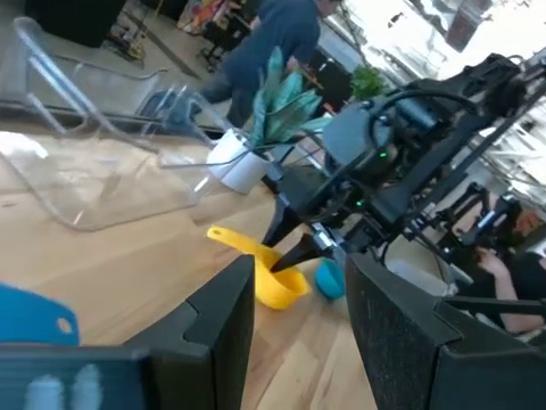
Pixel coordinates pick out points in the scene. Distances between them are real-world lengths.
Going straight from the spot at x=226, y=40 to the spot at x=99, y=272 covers 4721 mm.
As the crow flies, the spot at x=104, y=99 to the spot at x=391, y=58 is 4014 mm.
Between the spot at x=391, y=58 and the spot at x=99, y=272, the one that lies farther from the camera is the spot at x=391, y=58.
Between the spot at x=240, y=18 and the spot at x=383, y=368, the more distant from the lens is the spot at x=240, y=18.
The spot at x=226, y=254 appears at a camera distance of 462 mm.
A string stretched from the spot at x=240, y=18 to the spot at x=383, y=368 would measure 4922 mm.
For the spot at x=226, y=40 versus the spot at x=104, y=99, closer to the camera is the spot at x=104, y=99.
